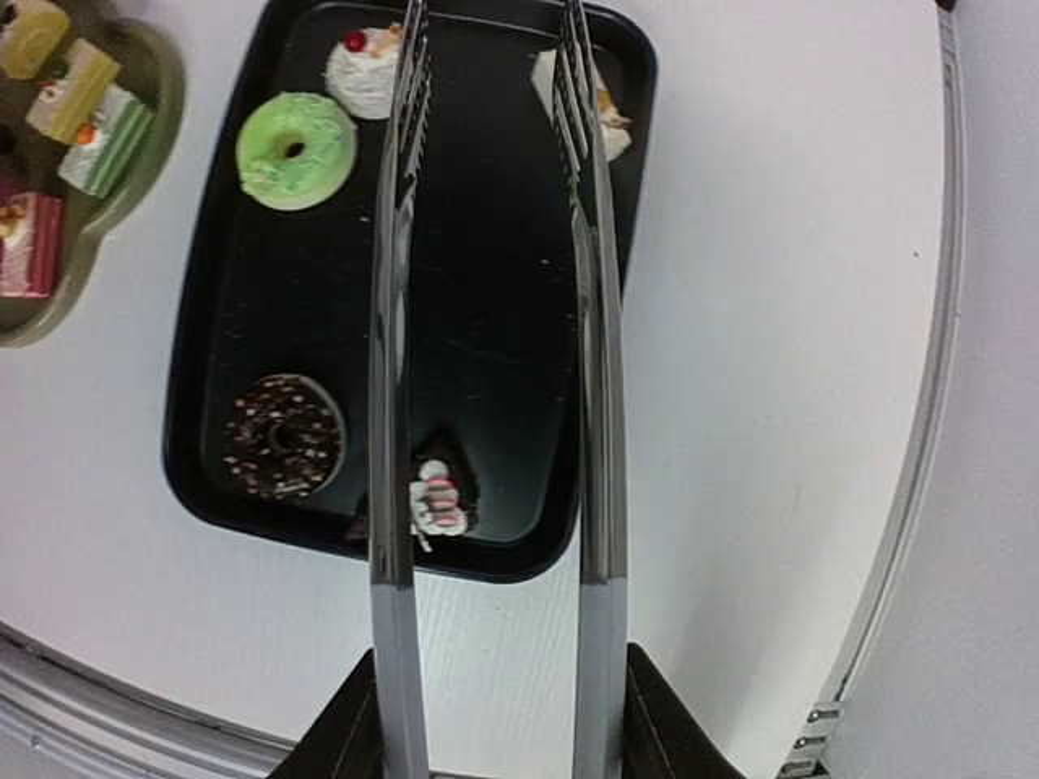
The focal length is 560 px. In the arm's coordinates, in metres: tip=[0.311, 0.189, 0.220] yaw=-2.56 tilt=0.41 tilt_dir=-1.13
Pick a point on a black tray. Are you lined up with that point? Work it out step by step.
Black tray: at (487, 244)
Spot straight below the gripper: (479, 459)
Offset right in the image ≈ 0.006 m
Offset up in the image ≈ 0.122 m
Image right, in the arm's axes = (cos(yaw), sin(yaw)) = (cos(-2.56), sin(-2.56)) = (-0.836, -0.549)
Image up, in the arm's axes = (-sin(yaw), cos(yaw)) = (0.549, -0.836)
Move = offset right · image right + offset up · image up = 0.006 · (-0.836, -0.549) + 0.122 · (0.549, -0.836) = (0.062, -0.105) m
New position = tip + move = (0.311, 0.189) + (0.062, -0.105) = (0.373, 0.084) m
Length of the move = √(0.062² + (-0.105)²) = 0.122 m
Lined up (within 0.02 m)? 0.122 ≥ 0.02, so no
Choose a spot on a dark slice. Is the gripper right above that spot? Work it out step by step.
Dark slice: at (439, 487)
Spot straight below the gripper: (479, 459)
Offset right in the image ≈ -0.022 m
Offset up in the image ≈ -0.007 m
Image right, in the arm's axes = (cos(yaw), sin(yaw)) = (cos(-2.56), sin(-2.56)) = (-0.836, -0.549)
Image up, in the arm's axes = (-sin(yaw), cos(yaw)) = (0.549, -0.836)
Move = offset right · image right + offset up · image up = -0.022 · (-0.836, -0.549) + (-0.007) · (0.549, -0.836) = (0.015, 0.018) m
New position = tip + move = (0.311, 0.189) + (0.015, 0.018) = (0.326, 0.207) m
Length of the move = √(0.015² + 0.018²) = 0.023 m
Lined up (within 0.02 m)? 0.023 ≥ 0.02, so no
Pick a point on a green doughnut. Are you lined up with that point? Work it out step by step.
Green doughnut: at (296, 150)
Spot straight below the gripper: (479, 459)
Offset right in the image ≈ -0.102 m
Offset up in the image ≈ 0.177 m
Image right, in the arm's axes = (cos(yaw), sin(yaw)) = (cos(-2.56), sin(-2.56)) = (-0.836, -0.549)
Image up, in the arm's axes = (-sin(yaw), cos(yaw)) = (0.549, -0.836)
Move = offset right · image right + offset up · image up = -0.102 · (-0.836, -0.549) + 0.177 · (0.549, -0.836) = (0.182, -0.092) m
New position = tip + move = (0.311, 0.189) + (0.182, -0.092) = (0.493, 0.097) m
Length of the move = √(0.182² + (-0.092)²) = 0.204 m
Lined up (within 0.02 m)? 0.204 ≥ 0.02, so no
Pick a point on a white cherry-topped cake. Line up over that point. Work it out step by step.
White cherry-topped cake: at (366, 68)
Spot straight below the gripper: (479, 459)
Offset right in the image ≈ -0.062 m
Offset up in the image ≈ 0.218 m
Image right, in the arm's axes = (cos(yaw), sin(yaw)) = (cos(-2.56), sin(-2.56)) = (-0.836, -0.549)
Image up, in the arm's axes = (-sin(yaw), cos(yaw)) = (0.549, -0.836)
Move = offset right · image right + offset up · image up = -0.062 · (-0.836, -0.549) + 0.218 · (0.549, -0.836) = (0.172, -0.148) m
New position = tip + move = (0.311, 0.189) + (0.172, -0.148) = (0.483, 0.041) m
Length of the move = √(0.172² + (-0.148)²) = 0.227 m
Lined up before moving (within 0.02 m)? 0.227 ≥ 0.02, so no
